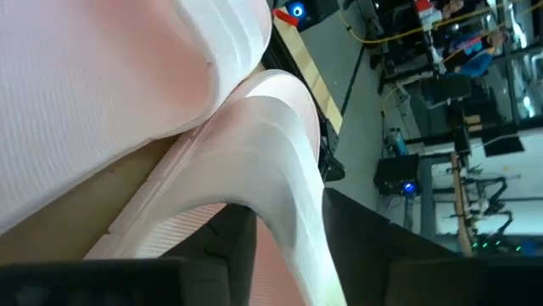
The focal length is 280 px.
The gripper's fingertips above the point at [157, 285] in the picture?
Yes.
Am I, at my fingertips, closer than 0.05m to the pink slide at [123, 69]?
No.
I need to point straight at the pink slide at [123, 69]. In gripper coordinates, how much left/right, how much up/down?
Left 0.066m and up 0.048m.
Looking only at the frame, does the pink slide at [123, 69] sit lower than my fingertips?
No.
